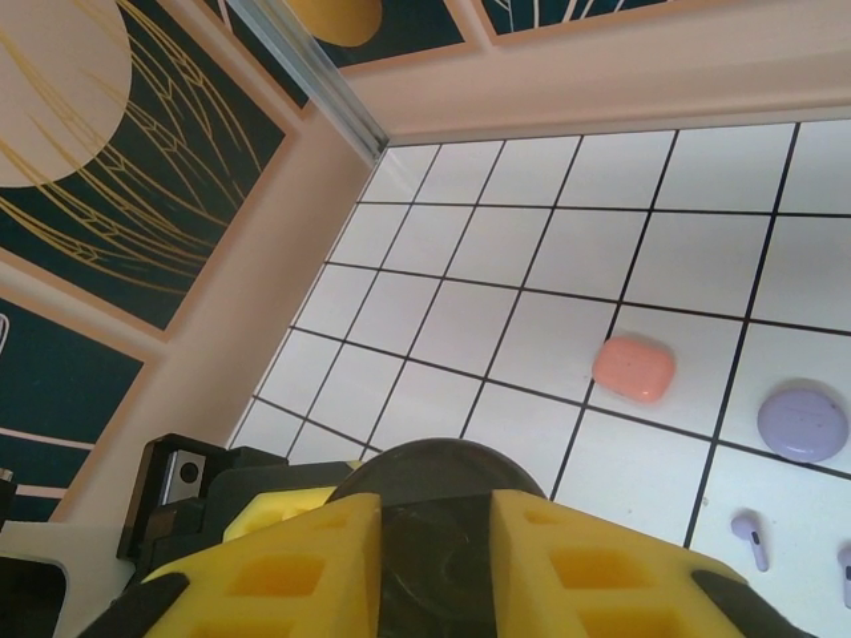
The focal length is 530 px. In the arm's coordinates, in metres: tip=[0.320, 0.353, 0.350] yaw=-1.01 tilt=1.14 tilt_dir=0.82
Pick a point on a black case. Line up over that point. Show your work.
Black case: pixel (439, 533)
Spot straight below the gripper: (436, 518)
Offset right in the picture ≈ 0.000 m
Offset up in the picture ≈ -0.002 m
Picture right, in the arm's axes = (cos(yaw), sin(yaw)) = (cos(-1.01), sin(-1.01)) = (0.532, -0.847)
Picture up, in the arm's axes = (-sin(yaw), cos(yaw)) = (0.847, 0.532)
Move = offset right × picture right + offset up × picture up = 0.000 × (0.532, -0.847) + (-0.002) × (0.847, 0.532) = (-0.002, -0.001) m
New position = tip + move = (0.320, 0.353) + (-0.002, -0.001) = (0.318, 0.352) m
Length of the move = √((-0.002)² + (-0.001)²) = 0.002 m
Already lined up (within 0.02 m)? 0.002 < 0.02, so yes
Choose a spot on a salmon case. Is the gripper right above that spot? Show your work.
Salmon case: pixel (634, 368)
Spot straight below the gripper: (436, 518)
Offset right in the picture ≈ 0.008 m
Offset up in the picture ≈ 0.183 m
Picture right, in the arm's axes = (cos(yaw), sin(yaw)) = (cos(-1.01), sin(-1.01)) = (0.532, -0.847)
Picture up, in the arm's axes = (-sin(yaw), cos(yaw)) = (0.847, 0.532)
Move = offset right × picture right + offset up × picture up = 0.008 × (0.532, -0.847) + 0.183 × (0.847, 0.532) = (0.159, 0.091) m
New position = tip + move = (0.320, 0.353) + (0.159, 0.091) = (0.479, 0.444) m
Length of the move = √(0.159² + 0.091²) = 0.183 m
Lined up (within 0.02 m)? 0.183 ≥ 0.02, so no
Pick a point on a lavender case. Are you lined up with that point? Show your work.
Lavender case: pixel (801, 420)
Spot straight below the gripper: (436, 518)
Offset right in the picture ≈ 0.099 m
Offset up in the picture ≈ 0.117 m
Picture right, in the arm's axes = (cos(yaw), sin(yaw)) = (cos(-1.01), sin(-1.01)) = (0.532, -0.847)
Picture up, in the arm's axes = (-sin(yaw), cos(yaw)) = (0.847, 0.532)
Move = offset right × picture right + offset up × picture up = 0.099 × (0.532, -0.847) + 0.117 × (0.847, 0.532) = (0.152, -0.022) m
New position = tip + move = (0.320, 0.353) + (0.152, -0.022) = (0.472, 0.331) m
Length of the move = √(0.152² + (-0.022)²) = 0.154 m
Lined up (within 0.02 m)? 0.154 ≥ 0.02, so no
